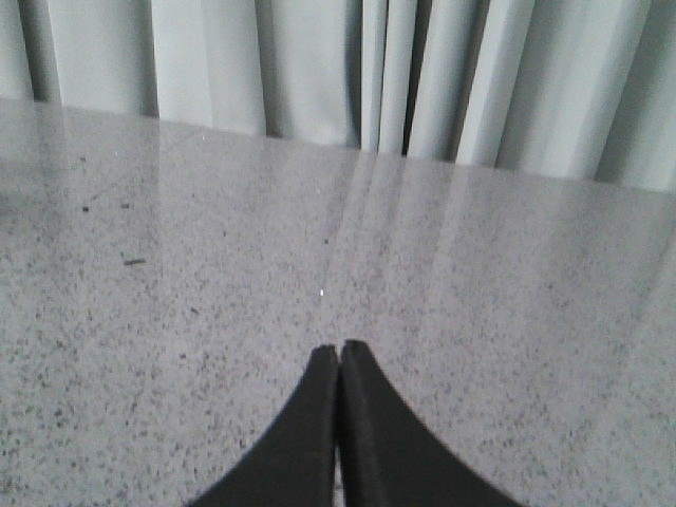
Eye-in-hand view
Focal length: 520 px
Is point <21, 406> or is point <114, 58> the farther one from the camera?
It's point <114, 58>.
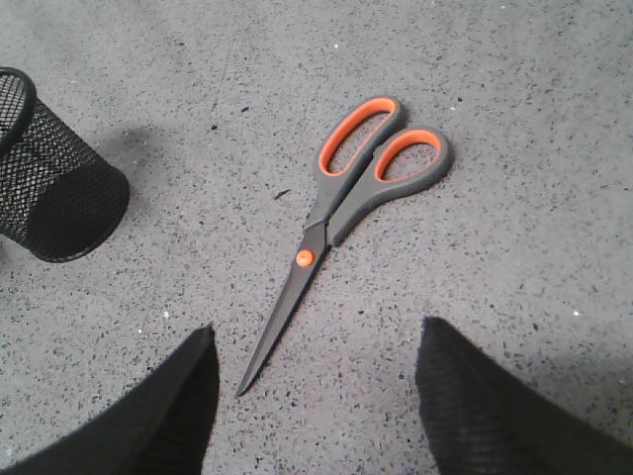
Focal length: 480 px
Is point <543, 263> or is point <374, 172> the farther one from the camera?
It's point <374, 172>.
